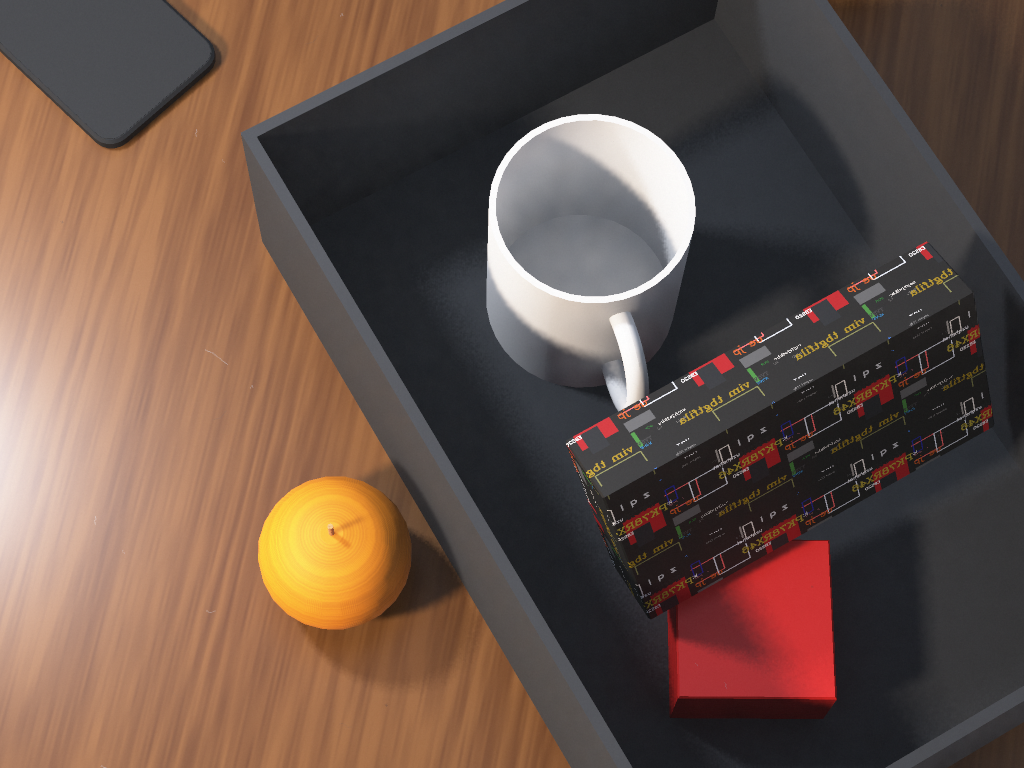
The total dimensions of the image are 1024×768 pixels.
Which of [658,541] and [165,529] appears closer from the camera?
[658,541]

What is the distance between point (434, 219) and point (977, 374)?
0.929ft

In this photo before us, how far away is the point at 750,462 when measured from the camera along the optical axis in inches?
38.64

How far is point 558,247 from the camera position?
1.136 meters

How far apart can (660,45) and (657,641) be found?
30.6 centimetres

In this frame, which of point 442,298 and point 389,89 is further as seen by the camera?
point 442,298

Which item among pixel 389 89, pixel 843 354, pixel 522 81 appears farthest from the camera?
pixel 522 81

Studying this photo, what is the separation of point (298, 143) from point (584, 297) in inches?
5.94

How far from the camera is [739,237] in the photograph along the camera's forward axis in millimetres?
1144

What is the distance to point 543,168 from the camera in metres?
1.081

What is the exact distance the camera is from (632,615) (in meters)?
1.079

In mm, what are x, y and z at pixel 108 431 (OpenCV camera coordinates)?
(-190, 22, 1107)

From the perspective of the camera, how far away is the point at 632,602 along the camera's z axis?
1081 millimetres

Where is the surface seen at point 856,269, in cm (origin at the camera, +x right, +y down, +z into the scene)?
(16.7, -5.6, 114.0)

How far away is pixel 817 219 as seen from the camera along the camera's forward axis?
114.8cm

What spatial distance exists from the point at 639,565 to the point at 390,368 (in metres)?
0.134

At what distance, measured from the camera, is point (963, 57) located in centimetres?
118.4
